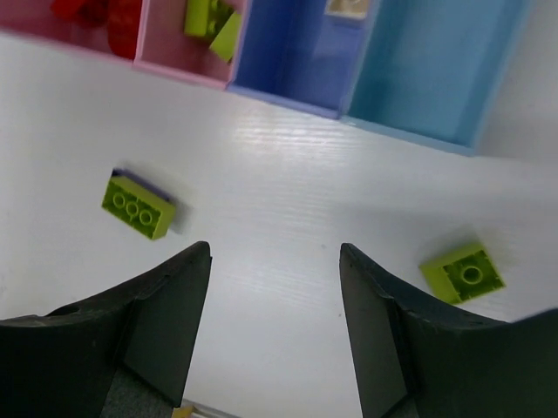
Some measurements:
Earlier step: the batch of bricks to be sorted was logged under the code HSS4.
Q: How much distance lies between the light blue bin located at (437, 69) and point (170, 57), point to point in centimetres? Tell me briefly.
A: Approximately 19.7 centimetres.
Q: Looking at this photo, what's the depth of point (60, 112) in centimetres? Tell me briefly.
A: Somewhere near 35.5 centimetres.
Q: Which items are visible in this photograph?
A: Yellow-green toy bricks, red objects, coloured open bins and two black gripper fingers are visible on or above a white surface.
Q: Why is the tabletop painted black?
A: The tabletop is white, not black.
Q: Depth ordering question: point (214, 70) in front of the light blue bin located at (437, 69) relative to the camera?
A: No
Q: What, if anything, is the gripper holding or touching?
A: Nothing; its fingers are open and empty.
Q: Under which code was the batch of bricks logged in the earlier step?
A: The batch of bricks was logged under the code HSS4.
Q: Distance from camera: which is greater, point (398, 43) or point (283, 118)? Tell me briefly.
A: Point (283, 118).
